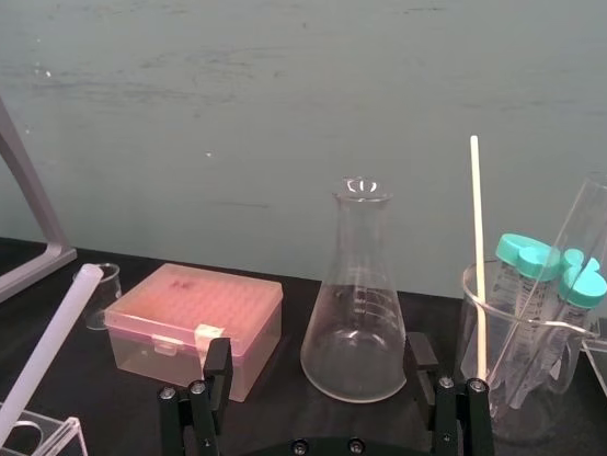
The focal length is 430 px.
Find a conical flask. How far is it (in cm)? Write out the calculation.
Location: (354, 308)
Opposite edges: (349, 179), (354, 402)
Size in the image = sqrt((354 - 349)^2 + (402 - 179)^2) = 223 px
Real size ≈ 15.8 cm
Distance from the camera = focal length * real size / size in the image = 430 * 15.8 / 223 = 30.5 cm
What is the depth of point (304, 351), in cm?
33.6
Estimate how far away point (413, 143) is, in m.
0.645
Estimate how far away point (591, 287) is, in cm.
24.4
